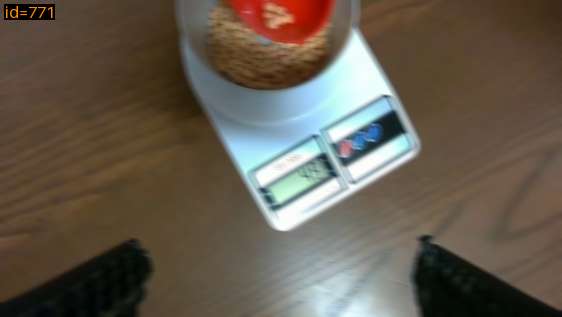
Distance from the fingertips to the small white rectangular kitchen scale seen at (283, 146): 0.157 m.
